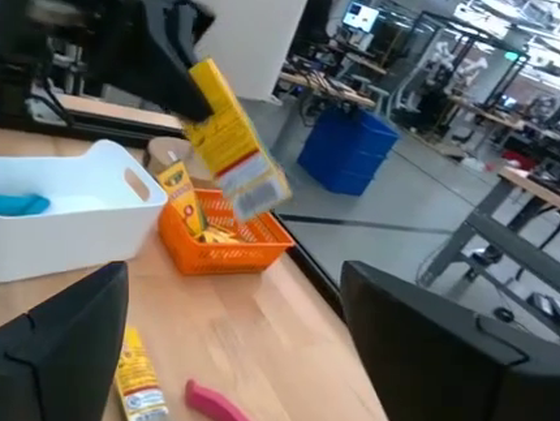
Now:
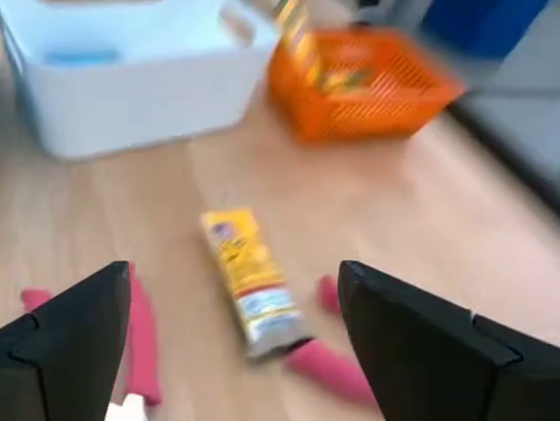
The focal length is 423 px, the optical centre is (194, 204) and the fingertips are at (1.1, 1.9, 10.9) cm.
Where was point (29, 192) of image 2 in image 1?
out of view
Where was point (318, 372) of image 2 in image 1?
out of view
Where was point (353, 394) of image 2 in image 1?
out of view
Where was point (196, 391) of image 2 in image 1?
out of view
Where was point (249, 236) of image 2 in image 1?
[135, 349]
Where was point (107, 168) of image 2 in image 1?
[26, 291]
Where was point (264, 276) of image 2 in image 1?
[144, 380]
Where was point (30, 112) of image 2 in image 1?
out of view
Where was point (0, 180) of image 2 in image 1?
out of view
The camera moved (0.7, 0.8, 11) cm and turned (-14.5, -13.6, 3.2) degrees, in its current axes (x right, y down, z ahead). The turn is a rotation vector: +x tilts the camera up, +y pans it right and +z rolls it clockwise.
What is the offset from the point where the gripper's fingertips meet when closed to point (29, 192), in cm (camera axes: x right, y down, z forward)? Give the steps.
Match in image 1: out of view, so can't triangulate
Estimated depth ≈ 28.4 cm
Right of the camera = (x - centre x) * depth / focal length = (29 - 194) * 28.4 / 423 = -11.1 cm
Down from the camera = (y - centre y) * depth / focal length = (192 - 204) * 28.4 / 423 = -0.8 cm
From the fingertips = (right, down, depth) - fingertips = (-11.1, -0.8, 28.4) - (1.1, 1.9, 10.9) = (-12.2, -2.7, 17.5) cm
Between the fingers? no
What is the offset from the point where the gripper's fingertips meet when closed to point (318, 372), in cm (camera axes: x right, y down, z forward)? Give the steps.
Match in image 1: out of view, so can't triangulate
Estimated depth ≈ 22.0 cm
Right of the camera = (x - centre x) * depth / focal length = (318 - 194) * 22.0 / 423 = 6.4 cm
Down from the camera = (y - centre y) * depth / focal length = (372 - 204) * 22.0 / 423 = 8.7 cm
From the fingertips = (right, down, depth) - fingertips = (6.4, 8.7, 22.0) - (1.1, 1.9, 10.9) = (5.3, 6.8, 11.1) cm
Between the fingers? no
